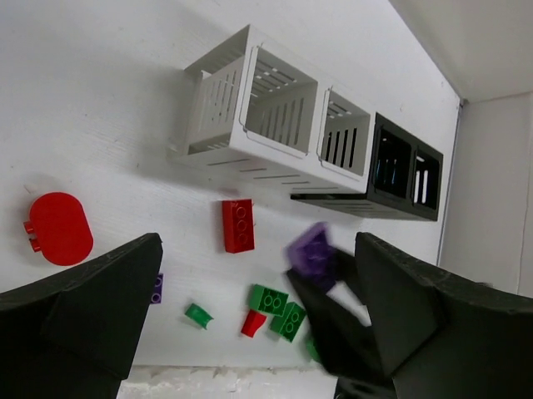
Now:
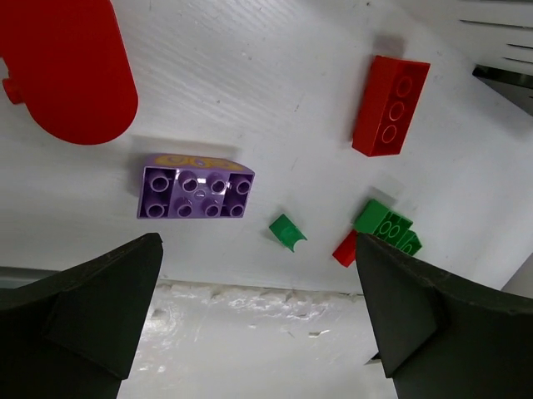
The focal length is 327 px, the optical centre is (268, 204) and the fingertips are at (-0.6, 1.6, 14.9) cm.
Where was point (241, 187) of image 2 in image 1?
[156, 283]
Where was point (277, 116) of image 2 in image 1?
[173, 242]
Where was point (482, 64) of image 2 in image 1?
[294, 193]
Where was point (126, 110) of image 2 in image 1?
[87, 246]
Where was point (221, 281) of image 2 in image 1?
[157, 362]
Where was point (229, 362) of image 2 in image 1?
out of view
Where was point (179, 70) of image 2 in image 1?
[113, 227]
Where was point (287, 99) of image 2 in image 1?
[177, 232]
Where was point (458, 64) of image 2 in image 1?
[279, 196]
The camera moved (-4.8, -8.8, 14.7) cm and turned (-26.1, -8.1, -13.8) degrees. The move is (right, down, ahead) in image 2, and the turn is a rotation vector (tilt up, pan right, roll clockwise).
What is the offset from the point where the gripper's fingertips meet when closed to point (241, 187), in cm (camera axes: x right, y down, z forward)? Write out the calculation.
Match in image 1: (156, 283)
Lens distortion: small
Without the rotation = (156, 283) rotated by (26.1, 8.1, 13.8) degrees = (208, 109)
Parallax in y = 109 - 187 = -78 px
Pixels from centre = 109 - 204 = -95 px
Depth = (focal length * move down - pixels from centre * move ahead) / parallax = (327 * (-8.8) - (-95) * 14.7) / (-78) = (-2877.6 - (-1396.5)) / (-78) = -1481.1 / (-78) = 19.0 cm
Right of the camera = (x - centre x) * depth / focal length = (241 - 268) * 19.0 / 327 = -1.6 cm
Down from the camera = (y - centre y) * depth / focal length = (187 - 204) * 19.0 / 327 = -1.0 cm
From the fingertips = (right, down, depth) - fingertips = (-1.6, -1.0, 19.0) - (-0.6, 1.6, 14.9) = (-1.0, -2.6, 4.1) cm
If I closed now, would that point be between the fingertips? no
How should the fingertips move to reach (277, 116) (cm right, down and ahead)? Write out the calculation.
Match in image 1: (173, 242)
Lens distortion: small
Without the rotation = (173, 242) rotated by (26.1, 8.1, 13.8) degrees = (229, 71)
Parallax in x = 229 - 277 = -48 px
Pixels from centre = 229 - 268 = -39 px
Depth = (focal length * move right - pixels from centre * move ahead) / parallax = (327 * (-4.8) - (-39) * 14.7) / (-48) = (-1569.6 - (-573.3)) / (-48) = -996.3 / (-48) = 20.8 cm
Right of the camera = (x - centre x) * depth / focal length = (277 - 268) * 20.8 / 327 = 0.6 cm
Down from the camera = (y - centre y) * depth / focal length = (116 - 204) * 20.8 / 327 = -5.6 cm
From the fingertips = (right, down, depth) - fingertips = (0.6, -5.6, 20.8) - (-0.6, 1.6, 14.9) = (1.2, -7.2, 5.9) cm
If I closed now, would that point be between the fingertips? no
